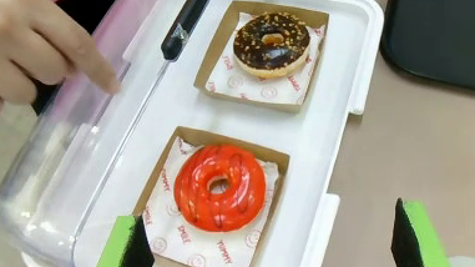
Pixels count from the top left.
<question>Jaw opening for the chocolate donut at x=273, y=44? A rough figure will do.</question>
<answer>4 in</answer>
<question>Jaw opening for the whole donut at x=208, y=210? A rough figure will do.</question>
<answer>3 in</answer>
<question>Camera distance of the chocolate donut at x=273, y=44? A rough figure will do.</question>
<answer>21 in</answer>
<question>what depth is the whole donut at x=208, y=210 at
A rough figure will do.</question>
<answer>16 in</answer>
